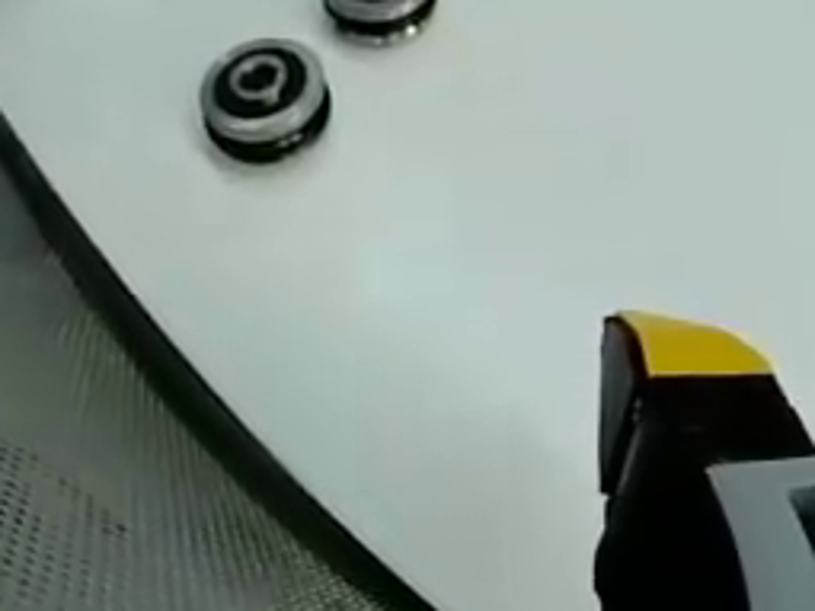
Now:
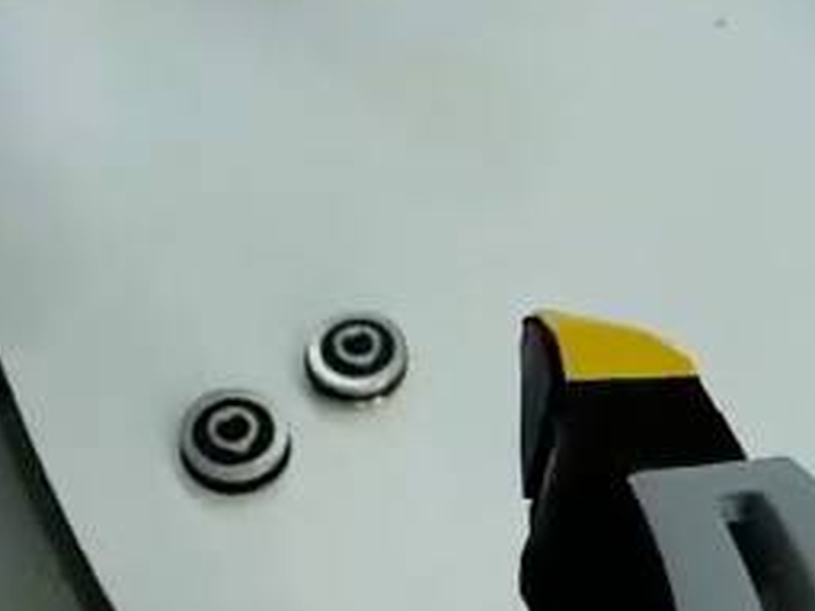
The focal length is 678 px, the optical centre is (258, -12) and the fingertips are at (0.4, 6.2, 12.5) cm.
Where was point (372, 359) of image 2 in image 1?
out of view
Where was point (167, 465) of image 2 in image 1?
[191, 149]
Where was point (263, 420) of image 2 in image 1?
[291, 62]
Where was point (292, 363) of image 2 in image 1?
[309, 6]
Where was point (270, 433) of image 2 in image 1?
[300, 75]
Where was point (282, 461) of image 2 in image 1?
[320, 109]
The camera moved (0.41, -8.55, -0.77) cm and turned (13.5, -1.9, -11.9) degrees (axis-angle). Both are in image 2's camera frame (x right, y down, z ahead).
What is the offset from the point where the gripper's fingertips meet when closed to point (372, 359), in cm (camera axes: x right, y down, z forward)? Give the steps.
Same point in image 1: out of view, so can't triangulate
Depth ~ 24.4 cm
Right of the camera ~ 4.6 cm
Down from the camera ~ 15.1 cm
Offset = (right, down, depth) - fingertips = (4.6, 15.1, 24.4) - (0.4, 6.2, 12.5) = (4.2, 8.9, 11.9) cm
Between the fingers? no
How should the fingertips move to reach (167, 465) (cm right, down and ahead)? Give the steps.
Same point in image 1: (191, 149)
Lens distortion: too large to triangulate
Depth ~ 22.0 cm
Right of the camera ~ -3.6 cm
Down from the camera ~ 19.0 cm
Offset = (right, down, depth) - fingertips = (-3.6, 19.0, 22.0) - (0.4, 6.2, 12.5) = (-4.0, 12.8, 9.5) cm
Between the fingers? no
